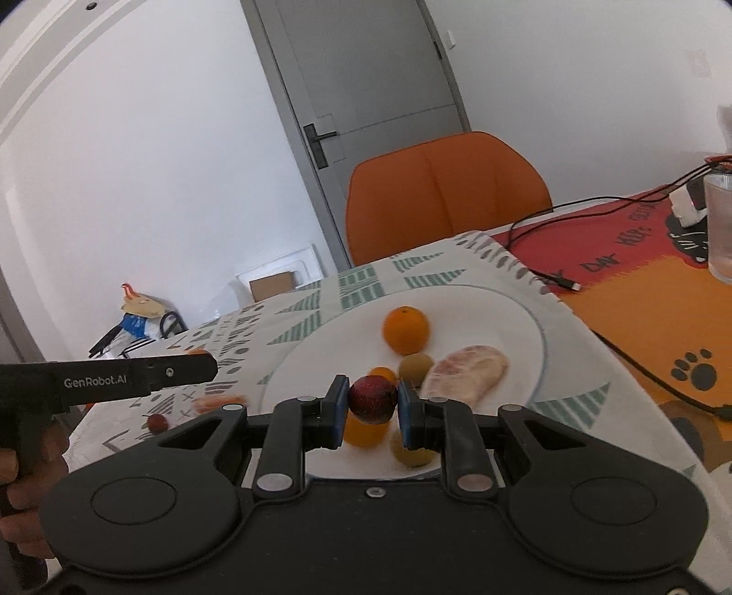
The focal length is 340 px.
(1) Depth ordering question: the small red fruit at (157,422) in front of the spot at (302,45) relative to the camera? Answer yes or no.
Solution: Yes.
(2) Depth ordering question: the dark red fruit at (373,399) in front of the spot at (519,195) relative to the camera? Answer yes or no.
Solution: Yes.
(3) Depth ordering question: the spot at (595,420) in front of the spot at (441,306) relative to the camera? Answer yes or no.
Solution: Yes.
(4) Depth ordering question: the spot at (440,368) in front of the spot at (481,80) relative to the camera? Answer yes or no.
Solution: Yes.
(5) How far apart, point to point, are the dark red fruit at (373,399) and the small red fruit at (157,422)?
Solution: 30.4 centimeters.
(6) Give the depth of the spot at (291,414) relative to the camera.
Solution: 8.5 centimeters.
